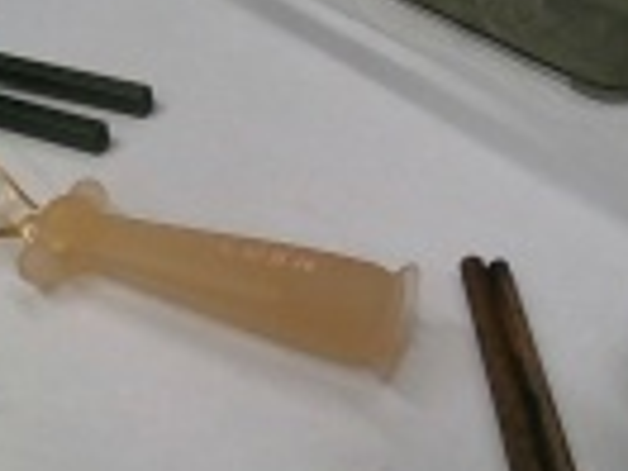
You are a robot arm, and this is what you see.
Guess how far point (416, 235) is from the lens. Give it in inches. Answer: 8.4 in.
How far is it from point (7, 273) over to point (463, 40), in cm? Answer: 12.8 cm.
